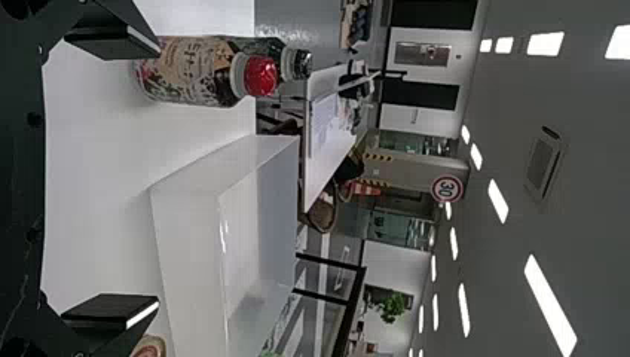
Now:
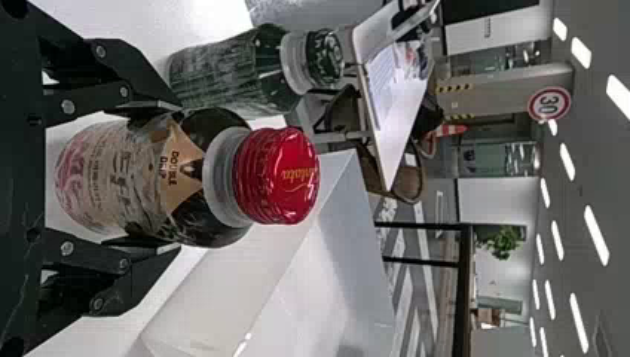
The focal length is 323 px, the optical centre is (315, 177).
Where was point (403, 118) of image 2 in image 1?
[331, 159]
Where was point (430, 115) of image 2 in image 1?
[353, 167]
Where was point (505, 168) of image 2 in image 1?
[406, 240]
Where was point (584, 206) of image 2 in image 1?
[459, 282]
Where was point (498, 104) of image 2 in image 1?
[410, 181]
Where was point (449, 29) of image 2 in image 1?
[385, 107]
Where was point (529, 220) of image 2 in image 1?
[417, 291]
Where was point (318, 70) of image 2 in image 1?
[299, 69]
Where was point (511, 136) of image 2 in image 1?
[417, 212]
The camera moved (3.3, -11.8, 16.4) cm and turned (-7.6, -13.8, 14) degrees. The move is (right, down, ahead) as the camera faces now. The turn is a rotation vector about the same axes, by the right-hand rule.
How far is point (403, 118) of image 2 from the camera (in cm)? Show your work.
Same point in image 1: (331, 159)
Lens distortion: small
Corrected for the turn = (331, 159) rotated by (7.6, 13.8, -14) degrees = (401, 101)
Parallax in y = 101 - 118 = -17 px
Pixels from centre = 101 - 177 = -76 px
Depth = (focal length * move down - pixels from centre * move ahead) / parallax = (323 * (-11.8) - (-76) * 16.4) / (-17) = (-3811.4 - (-1246.4)) / (-17) = -2565 / (-17) = 150.9 cm
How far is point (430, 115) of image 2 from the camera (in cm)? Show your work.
Same point in image 1: (353, 167)
Lens distortion: small
Corrected for the turn = (353, 167) rotated by (7.6, 13.8, -14) degrees = (427, 102)
Parallax in y = 102 - 115 = -13 px
Pixels from centre = 102 - 177 = -75 px
Depth = (focal length * move down - pixels from centre * move ahead) / parallax = (323 * (-11.8) - (-75) * 16.4) / (-13) = (-3811.4 - (-1230)) / (-13) = -2581.4 / (-13) = 198.6 cm
